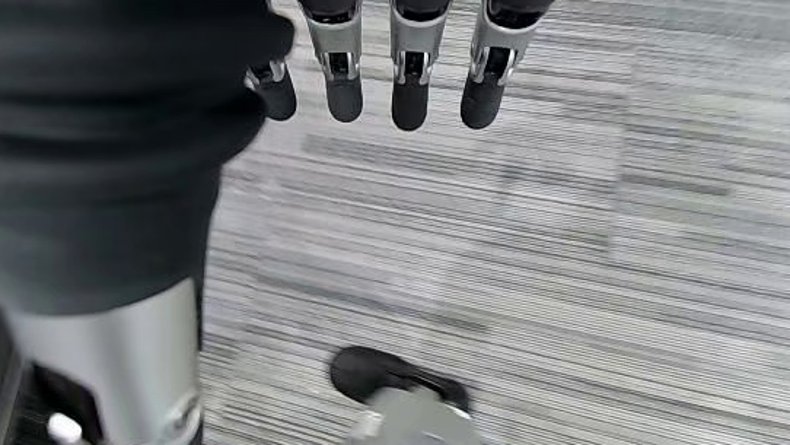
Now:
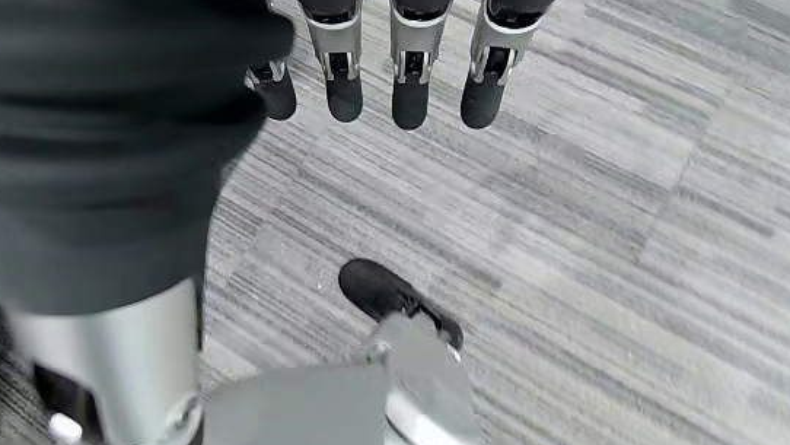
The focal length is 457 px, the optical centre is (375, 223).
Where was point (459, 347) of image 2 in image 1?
[467, 409]
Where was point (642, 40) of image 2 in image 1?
[539, 44]
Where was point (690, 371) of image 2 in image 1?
[701, 357]
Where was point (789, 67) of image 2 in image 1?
[689, 23]
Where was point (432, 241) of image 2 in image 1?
[406, 307]
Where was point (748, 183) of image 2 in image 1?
[689, 149]
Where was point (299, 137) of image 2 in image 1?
[247, 245]
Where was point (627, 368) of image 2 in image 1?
[639, 374]
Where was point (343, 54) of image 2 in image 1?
on the gripper
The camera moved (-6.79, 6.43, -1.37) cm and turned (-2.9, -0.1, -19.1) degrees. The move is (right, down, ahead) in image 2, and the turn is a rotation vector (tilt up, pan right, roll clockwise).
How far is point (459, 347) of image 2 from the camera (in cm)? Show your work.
Same point in image 1: (467, 409)
Lens distortion: small
Without the rotation = (467, 409) rotated by (2.9, 0.1, 19.1) degrees = (405, 402)
Disparity in y = 402 − 347 = 55 px
Pixels from centre = 402 − 223 = 179 px
Depth = (focal length × move down − pixels from centre × move ahead) ÷ disparity = (457 × 6.43 − 179 × (-1.37)) ÷ 55 = (2938.51 − (-245.23)) ÷ 55 = 3183.74 ÷ 55 = 57.9 cm
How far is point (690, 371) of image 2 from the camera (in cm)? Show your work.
Same point in image 1: (701, 357)
Lens distortion: small
Without the rotation = (701, 357) rotated by (2.9, 0.1, 19.1) degrees = (639, 430)
Disparity in y = 430 − 371 = 59 px
Pixels from centre = 430 − 223 = 207 px
Depth = (focal length × move down − pixels from centre × move ahead) ÷ disparity = (457 × 6.43 − 207 × (-1.37)) ÷ 59 = (2938.51 − (-283.59)) ÷ 59 = 3222.1 ÷ 59 = 54.6 cm
